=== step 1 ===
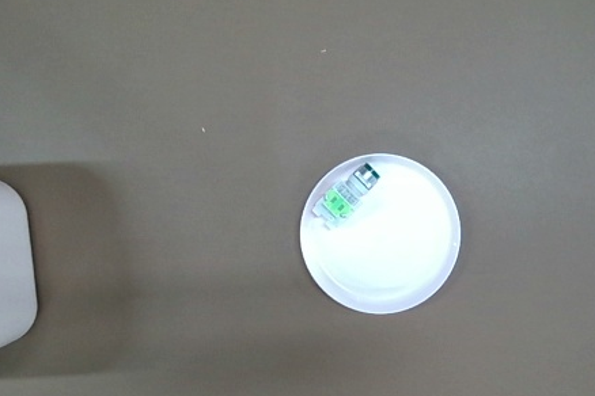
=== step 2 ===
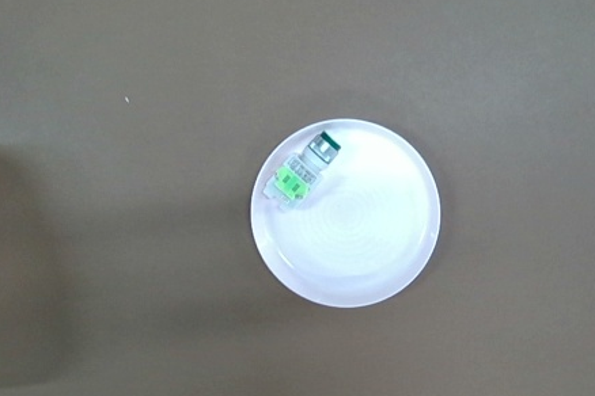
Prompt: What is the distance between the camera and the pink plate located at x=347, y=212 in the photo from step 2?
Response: About 52.2 centimetres.

